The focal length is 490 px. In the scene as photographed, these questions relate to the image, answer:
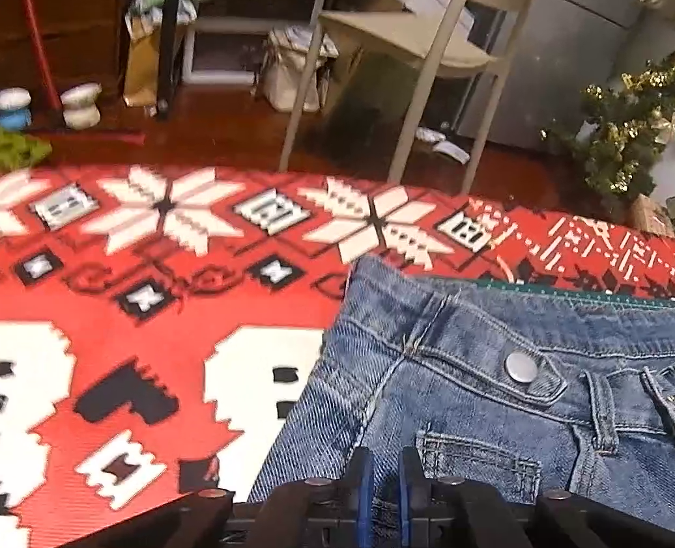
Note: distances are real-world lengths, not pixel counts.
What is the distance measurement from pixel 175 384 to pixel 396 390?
0.09 metres

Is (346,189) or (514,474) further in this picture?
(346,189)

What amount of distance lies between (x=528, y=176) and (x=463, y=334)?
1.51 meters

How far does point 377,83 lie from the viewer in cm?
134.7

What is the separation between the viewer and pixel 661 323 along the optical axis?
0.28 meters

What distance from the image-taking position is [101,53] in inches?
49.07

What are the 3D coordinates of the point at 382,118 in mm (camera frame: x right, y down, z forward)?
(134, -507, 1516)

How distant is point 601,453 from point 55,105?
4.969ft

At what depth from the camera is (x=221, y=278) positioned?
239mm

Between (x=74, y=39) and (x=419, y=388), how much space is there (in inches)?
59.68

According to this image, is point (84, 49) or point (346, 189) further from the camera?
point (84, 49)

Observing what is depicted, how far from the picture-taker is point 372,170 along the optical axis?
52.59 inches

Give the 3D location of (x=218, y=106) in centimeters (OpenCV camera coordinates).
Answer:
(-38.8, -54.7, 147.6)

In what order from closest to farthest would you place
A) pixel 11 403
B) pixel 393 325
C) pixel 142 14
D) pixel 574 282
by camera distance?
pixel 11 403
pixel 393 325
pixel 574 282
pixel 142 14

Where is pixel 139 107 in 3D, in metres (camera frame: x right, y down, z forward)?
(-0.630, -0.542, 1.392)

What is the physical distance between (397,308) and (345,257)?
0.186ft

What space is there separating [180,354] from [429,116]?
155.1 cm

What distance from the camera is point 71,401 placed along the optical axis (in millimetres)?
173

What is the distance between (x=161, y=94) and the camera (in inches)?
51.63

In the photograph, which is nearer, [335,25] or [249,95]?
[335,25]

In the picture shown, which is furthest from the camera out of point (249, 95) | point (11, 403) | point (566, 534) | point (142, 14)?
point (249, 95)

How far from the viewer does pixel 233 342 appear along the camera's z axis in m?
0.21

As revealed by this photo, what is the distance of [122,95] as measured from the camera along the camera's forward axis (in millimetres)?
1386
